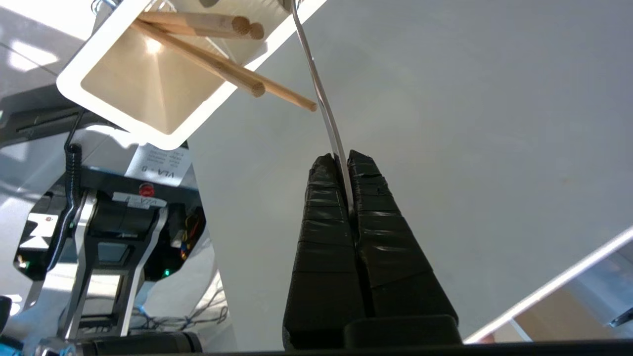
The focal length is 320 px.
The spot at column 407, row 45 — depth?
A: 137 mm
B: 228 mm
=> B
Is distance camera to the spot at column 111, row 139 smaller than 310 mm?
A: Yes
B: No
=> B
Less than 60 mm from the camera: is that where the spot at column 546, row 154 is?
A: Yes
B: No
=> B
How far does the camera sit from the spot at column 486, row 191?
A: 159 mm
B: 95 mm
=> A
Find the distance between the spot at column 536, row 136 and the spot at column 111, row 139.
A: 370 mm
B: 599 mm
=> B
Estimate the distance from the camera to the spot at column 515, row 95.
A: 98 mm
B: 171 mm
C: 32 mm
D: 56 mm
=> B
